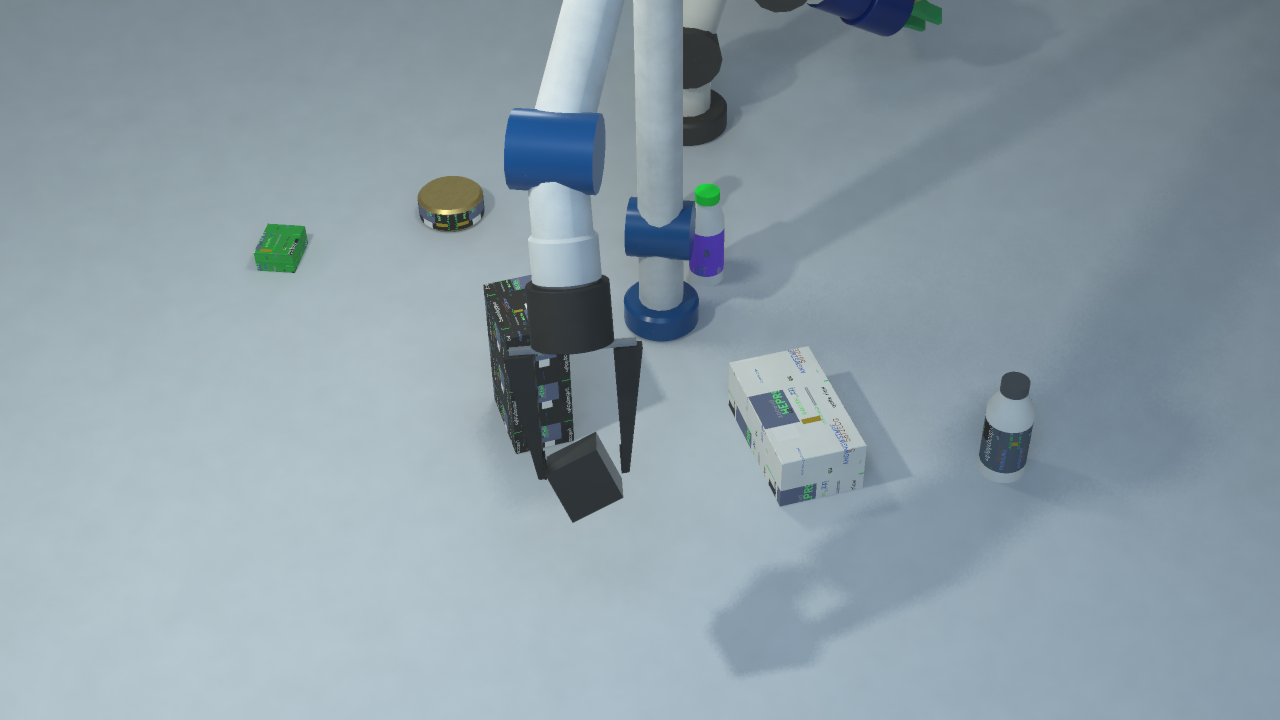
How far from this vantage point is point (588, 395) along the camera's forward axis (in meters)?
1.916

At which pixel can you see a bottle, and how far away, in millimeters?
(708, 237), 2016 millimeters

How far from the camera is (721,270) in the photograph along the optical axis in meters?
2.062

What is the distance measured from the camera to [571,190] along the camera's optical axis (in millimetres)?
1391

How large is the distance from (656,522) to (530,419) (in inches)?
13.65

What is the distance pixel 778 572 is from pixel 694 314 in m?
0.396

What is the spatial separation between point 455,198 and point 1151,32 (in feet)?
3.635

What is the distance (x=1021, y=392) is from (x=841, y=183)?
1.912ft

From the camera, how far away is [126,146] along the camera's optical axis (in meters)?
2.324

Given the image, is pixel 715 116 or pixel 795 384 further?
pixel 715 116

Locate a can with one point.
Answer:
(451, 203)

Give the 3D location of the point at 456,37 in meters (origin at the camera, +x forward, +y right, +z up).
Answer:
(2.537, -0.279, 0.490)

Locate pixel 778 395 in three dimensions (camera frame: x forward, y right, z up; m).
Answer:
(1.816, 0.151, -0.039)

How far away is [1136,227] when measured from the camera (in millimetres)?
2144

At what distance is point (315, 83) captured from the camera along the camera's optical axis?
8.014ft

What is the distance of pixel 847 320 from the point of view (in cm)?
201.1

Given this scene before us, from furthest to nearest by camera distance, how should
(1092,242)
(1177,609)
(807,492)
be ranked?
(1092,242), (807,492), (1177,609)

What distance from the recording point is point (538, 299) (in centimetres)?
141.3

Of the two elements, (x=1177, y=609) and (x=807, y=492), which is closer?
(x=1177, y=609)
